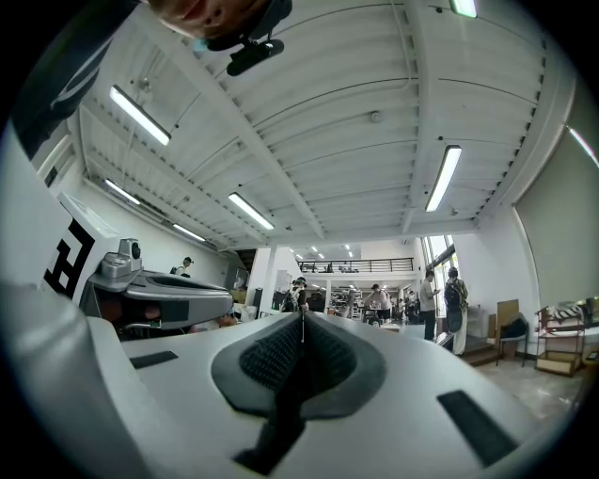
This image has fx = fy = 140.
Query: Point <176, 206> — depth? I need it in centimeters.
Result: 358.8
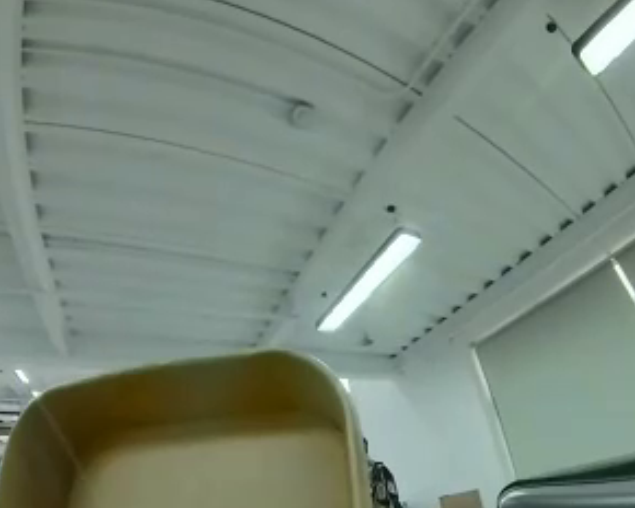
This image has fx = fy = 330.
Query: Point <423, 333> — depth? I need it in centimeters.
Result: 430.9
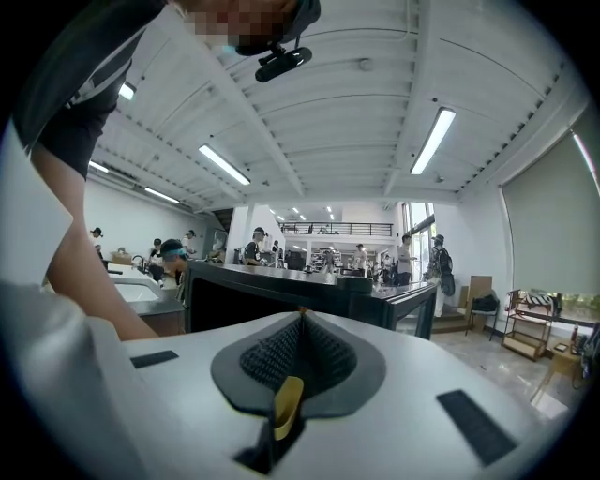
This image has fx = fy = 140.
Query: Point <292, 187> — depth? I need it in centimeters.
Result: 365.8
